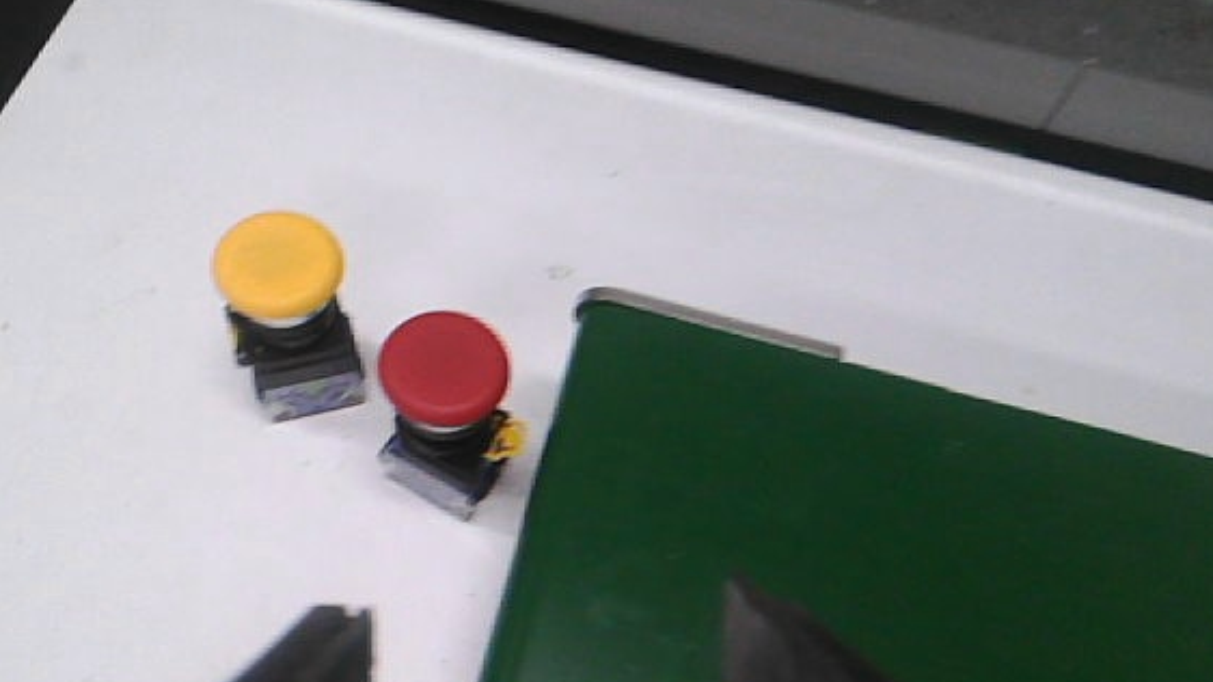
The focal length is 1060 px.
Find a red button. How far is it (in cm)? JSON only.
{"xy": [445, 365], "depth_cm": 30.2}
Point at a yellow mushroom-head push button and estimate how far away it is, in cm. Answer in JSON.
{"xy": [277, 262], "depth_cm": 31.5}
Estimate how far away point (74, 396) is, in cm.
37.4
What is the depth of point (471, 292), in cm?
40.3
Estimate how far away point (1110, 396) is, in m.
0.40
